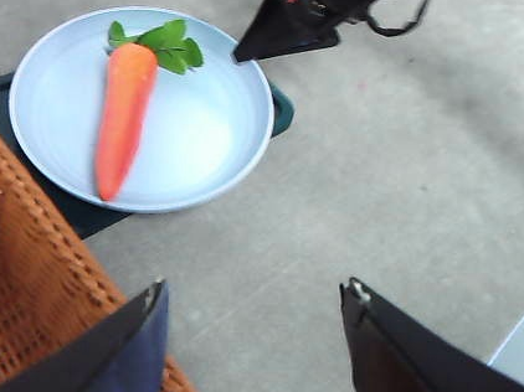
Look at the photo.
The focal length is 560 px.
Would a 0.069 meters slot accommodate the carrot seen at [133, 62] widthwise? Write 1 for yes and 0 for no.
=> 1
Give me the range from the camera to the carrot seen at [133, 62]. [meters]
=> about 0.483 meters
